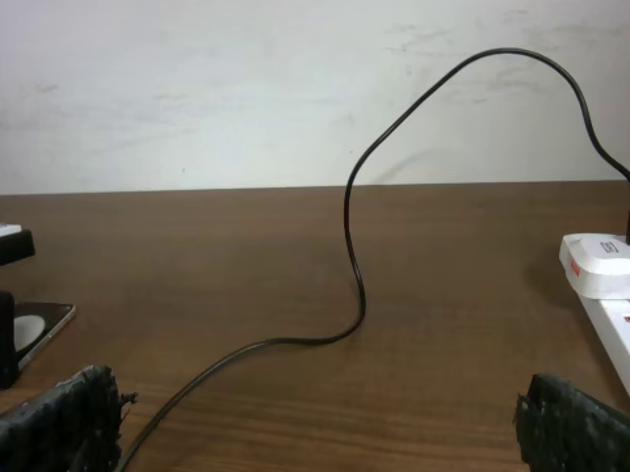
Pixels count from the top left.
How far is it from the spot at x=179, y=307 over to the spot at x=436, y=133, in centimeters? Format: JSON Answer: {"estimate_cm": 39.7}
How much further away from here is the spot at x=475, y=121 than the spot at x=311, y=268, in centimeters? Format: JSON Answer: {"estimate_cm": 10.4}
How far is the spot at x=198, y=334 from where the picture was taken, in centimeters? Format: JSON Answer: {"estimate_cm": 38.0}
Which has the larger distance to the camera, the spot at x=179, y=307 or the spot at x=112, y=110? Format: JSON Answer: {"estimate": "spot at x=112, y=110"}
